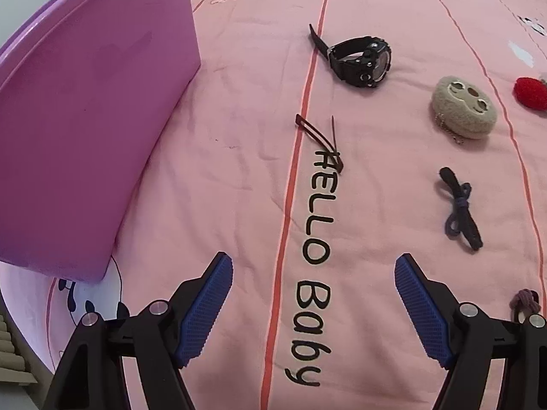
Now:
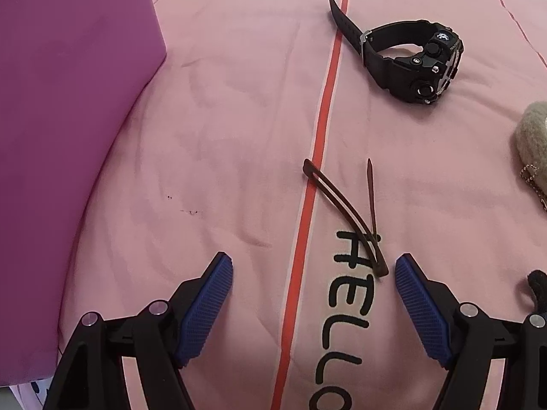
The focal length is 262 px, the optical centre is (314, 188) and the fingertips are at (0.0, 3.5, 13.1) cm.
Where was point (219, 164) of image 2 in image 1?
[246, 122]
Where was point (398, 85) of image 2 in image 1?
[350, 77]
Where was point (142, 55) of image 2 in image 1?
[184, 59]
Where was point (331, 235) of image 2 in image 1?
[312, 153]
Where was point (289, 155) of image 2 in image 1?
[287, 117]
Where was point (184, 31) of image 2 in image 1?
[211, 47]
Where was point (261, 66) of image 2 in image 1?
[268, 70]
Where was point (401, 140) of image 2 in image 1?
[352, 107]
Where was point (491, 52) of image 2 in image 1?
[425, 51]
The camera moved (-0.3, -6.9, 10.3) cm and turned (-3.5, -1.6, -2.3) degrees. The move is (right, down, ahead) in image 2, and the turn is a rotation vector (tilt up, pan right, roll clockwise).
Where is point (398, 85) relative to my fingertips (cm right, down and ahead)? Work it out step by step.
Match in image 1: (350, 77)
Lens distortion: too large to triangulate
Depth by eye ≈ 15.1 cm
Right of the camera ≈ 5.3 cm
Down from the camera ≈ -6.5 cm
From the fingertips = (right, down, depth) - fingertips = (5.3, -6.5, 15.1) - (0.0, 3.5, 13.1) = (5.3, -10.0, 2.0) cm
Between the fingers? no
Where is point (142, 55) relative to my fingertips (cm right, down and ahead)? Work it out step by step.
Match in image 1: (184, 59)
Lens distortion: too large to triangulate
Depth by eye ≈ 15.3 cm
Right of the camera ≈ -13.5 cm
Down from the camera ≈ -10.4 cm
From the fingertips = (right, down, depth) - fingertips = (-13.5, -10.4, 15.3) - (0.0, 3.5, 13.1) = (-13.5, -13.9, 2.2) cm
Between the fingers? no
